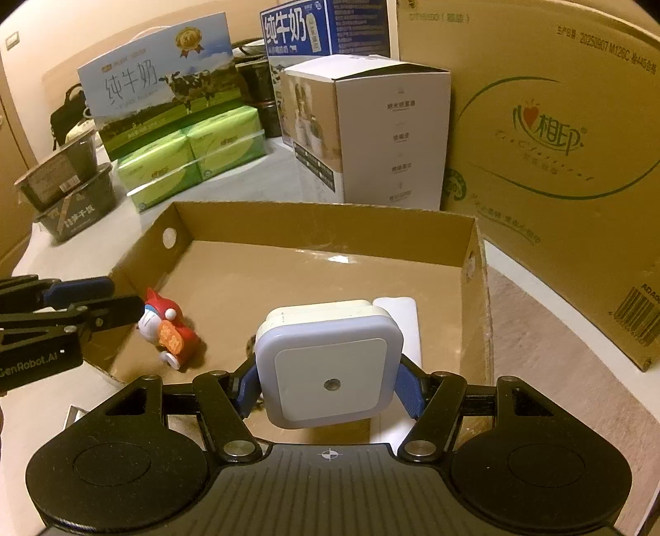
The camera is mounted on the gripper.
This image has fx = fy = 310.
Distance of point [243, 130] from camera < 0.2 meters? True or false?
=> False.
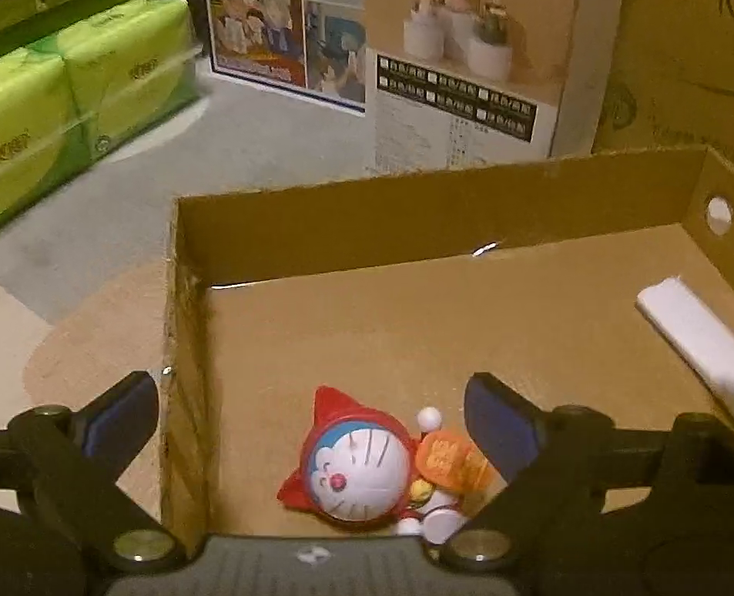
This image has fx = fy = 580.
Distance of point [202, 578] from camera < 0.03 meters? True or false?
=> False.
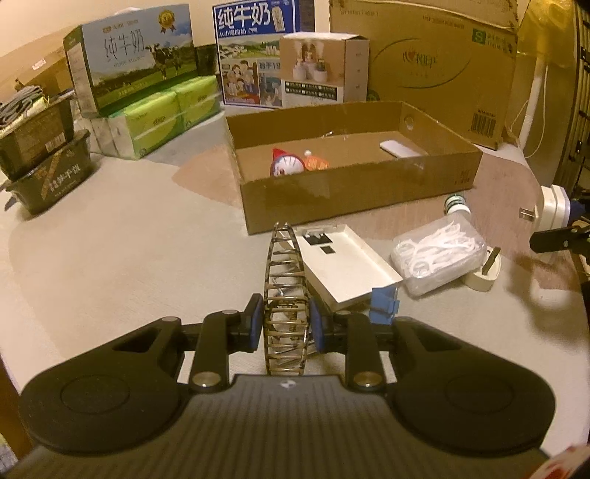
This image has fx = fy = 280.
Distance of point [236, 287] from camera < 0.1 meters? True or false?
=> False.
